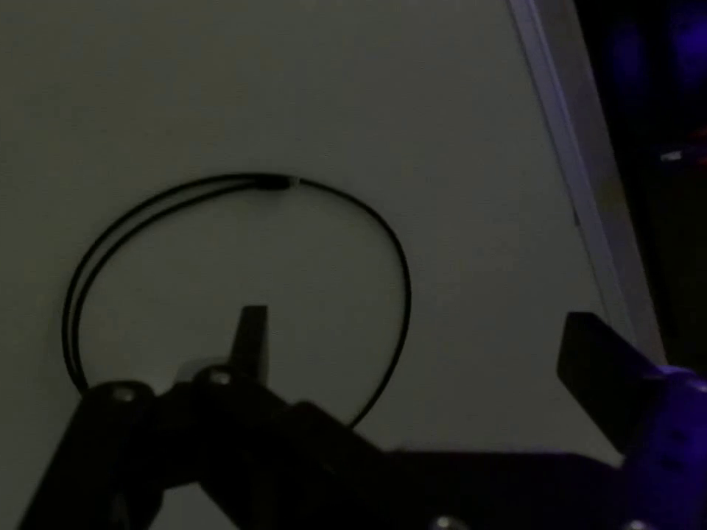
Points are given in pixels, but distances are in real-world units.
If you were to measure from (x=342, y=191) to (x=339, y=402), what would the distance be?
0.153m

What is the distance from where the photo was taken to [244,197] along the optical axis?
13.50 inches

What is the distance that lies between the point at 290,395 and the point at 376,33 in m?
0.249

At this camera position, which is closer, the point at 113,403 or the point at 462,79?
the point at 113,403

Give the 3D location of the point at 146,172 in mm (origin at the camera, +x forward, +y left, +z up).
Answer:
(323, 126, 56)

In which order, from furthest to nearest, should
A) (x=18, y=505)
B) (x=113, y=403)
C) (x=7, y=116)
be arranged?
1. (x=18, y=505)
2. (x=7, y=116)
3. (x=113, y=403)

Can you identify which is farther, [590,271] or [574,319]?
[590,271]

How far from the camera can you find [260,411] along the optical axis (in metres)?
0.098

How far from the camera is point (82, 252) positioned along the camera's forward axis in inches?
12.63

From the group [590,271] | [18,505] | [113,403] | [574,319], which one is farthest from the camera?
[590,271]

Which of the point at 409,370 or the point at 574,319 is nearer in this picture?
the point at 574,319

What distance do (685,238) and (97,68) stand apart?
45.7 centimetres

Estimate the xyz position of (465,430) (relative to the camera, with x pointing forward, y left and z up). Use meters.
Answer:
(0.430, -0.088, -0.130)

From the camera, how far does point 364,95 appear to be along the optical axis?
1.147 feet

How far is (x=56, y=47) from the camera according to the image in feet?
0.969

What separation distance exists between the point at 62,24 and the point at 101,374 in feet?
0.688

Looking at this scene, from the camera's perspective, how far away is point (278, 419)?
9.3 cm

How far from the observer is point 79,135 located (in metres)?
0.308

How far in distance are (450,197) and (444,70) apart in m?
0.084

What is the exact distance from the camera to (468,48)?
36.1cm

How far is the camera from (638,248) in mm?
452

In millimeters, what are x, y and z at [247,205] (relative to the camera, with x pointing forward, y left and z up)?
(344, 68, 39)

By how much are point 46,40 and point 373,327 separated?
270mm
